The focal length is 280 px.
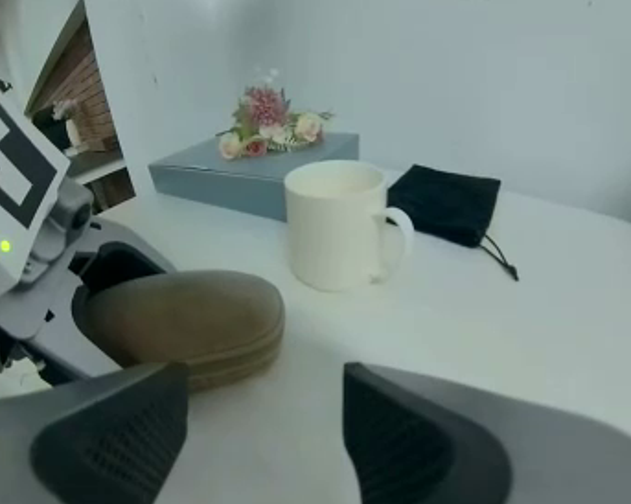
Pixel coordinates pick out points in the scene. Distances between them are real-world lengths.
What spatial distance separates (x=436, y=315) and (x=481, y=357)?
5.0 centimetres

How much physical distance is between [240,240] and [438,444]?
307 millimetres

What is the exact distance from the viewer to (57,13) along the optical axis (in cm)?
70.0

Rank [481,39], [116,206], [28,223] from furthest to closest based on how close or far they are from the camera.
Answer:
[116,206], [481,39], [28,223]

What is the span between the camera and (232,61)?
576mm

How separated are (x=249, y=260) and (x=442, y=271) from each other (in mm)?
200

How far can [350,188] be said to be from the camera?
261mm

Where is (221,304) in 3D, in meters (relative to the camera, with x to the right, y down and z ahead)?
(-0.058, 0.034, 0.167)

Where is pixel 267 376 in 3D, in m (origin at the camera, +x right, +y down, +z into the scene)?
(-0.032, 0.090, 0.191)

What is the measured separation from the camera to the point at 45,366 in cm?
10.0

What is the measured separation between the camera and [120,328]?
144 millimetres

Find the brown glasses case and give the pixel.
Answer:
(188, 320)

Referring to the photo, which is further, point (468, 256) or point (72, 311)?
point (468, 256)

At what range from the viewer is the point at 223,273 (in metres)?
0.196

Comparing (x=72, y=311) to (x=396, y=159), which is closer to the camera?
(x=72, y=311)

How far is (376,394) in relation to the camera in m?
0.084

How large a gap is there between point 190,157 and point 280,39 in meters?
0.324

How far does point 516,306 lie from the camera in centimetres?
22.8
